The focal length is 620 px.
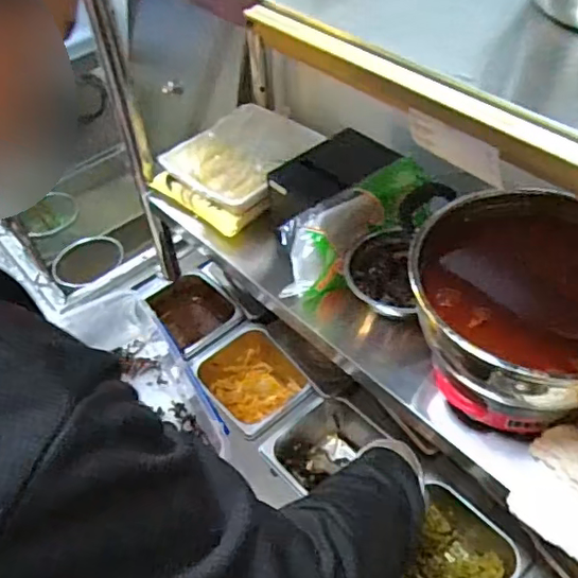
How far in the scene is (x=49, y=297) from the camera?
1178 mm

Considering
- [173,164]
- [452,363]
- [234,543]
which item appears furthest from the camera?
[173,164]

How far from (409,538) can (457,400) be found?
16.1 centimetres

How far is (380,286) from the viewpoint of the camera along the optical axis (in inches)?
31.79

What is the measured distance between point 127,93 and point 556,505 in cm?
75.0

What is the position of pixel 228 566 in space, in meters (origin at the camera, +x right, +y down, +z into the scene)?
(-0.033, 0.150, 0.333)

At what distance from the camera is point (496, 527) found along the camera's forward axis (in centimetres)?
79.1

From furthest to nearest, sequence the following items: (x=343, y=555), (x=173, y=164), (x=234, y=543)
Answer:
(x=173, y=164)
(x=343, y=555)
(x=234, y=543)

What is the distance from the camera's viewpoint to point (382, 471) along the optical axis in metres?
0.574

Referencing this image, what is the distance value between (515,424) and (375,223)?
30.8cm

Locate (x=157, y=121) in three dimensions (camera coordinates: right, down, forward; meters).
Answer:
(-0.307, -0.392, 1.454)

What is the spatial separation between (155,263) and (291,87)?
1.317 ft

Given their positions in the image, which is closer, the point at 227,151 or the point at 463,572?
the point at 463,572

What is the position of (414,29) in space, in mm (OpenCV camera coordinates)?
(129, -267, 637)

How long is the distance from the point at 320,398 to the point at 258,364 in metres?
0.169

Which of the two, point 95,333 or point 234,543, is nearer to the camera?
point 234,543

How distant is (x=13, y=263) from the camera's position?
1.210 m

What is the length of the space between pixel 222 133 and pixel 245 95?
0.623ft

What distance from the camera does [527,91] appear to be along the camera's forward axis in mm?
514

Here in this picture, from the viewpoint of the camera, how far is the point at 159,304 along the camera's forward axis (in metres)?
1.109

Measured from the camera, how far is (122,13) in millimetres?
1269

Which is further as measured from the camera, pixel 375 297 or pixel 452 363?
pixel 375 297

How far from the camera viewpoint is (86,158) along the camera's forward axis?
1.329m
